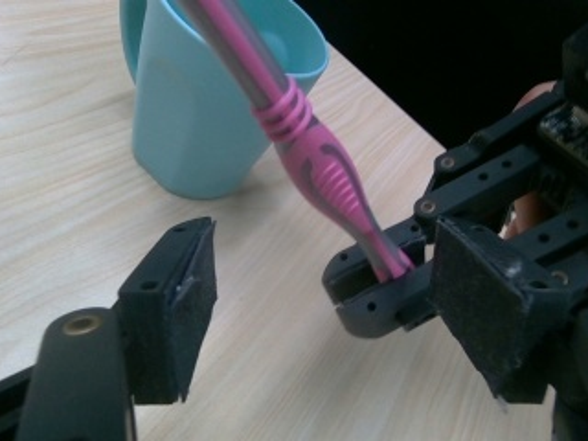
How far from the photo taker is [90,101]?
243 mm

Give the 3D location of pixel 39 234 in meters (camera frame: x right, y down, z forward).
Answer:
(-0.120, 0.006, 0.185)

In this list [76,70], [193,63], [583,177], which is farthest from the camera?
[76,70]

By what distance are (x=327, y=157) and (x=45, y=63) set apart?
244 mm

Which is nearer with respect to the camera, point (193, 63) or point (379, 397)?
point (193, 63)

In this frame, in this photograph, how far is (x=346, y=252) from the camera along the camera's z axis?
0.482 ft

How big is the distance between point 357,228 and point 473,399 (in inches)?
8.36

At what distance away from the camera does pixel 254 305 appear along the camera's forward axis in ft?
0.714

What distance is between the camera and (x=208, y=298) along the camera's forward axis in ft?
0.310

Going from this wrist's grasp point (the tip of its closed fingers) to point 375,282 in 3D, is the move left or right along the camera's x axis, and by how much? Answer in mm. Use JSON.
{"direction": "right", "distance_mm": 22}

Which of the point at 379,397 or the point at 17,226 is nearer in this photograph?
the point at 17,226

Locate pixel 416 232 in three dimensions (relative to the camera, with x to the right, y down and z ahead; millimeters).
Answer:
(45, 4, 147)

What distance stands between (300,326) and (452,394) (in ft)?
0.360

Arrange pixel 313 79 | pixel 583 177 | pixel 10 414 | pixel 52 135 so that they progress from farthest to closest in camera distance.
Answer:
pixel 52 135 → pixel 313 79 → pixel 583 177 → pixel 10 414

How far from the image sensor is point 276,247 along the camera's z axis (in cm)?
24.8

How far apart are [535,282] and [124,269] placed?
178 millimetres

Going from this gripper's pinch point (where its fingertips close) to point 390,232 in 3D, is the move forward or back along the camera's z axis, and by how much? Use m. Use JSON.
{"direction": "forward", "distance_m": 0.037}

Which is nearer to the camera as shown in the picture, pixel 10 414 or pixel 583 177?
pixel 10 414

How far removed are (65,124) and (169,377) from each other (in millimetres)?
206

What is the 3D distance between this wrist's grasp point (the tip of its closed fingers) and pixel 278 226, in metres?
0.145

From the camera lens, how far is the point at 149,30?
170mm

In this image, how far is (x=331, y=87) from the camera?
1.279 feet

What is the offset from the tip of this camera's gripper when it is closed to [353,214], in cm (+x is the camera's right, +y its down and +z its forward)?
(0.7, -0.9, -1.8)

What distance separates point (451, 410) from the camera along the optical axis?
0.790 feet

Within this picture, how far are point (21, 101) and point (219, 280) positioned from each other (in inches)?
5.91

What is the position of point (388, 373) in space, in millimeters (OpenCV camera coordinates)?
(55, 90, 235)

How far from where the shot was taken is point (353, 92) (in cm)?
40.5
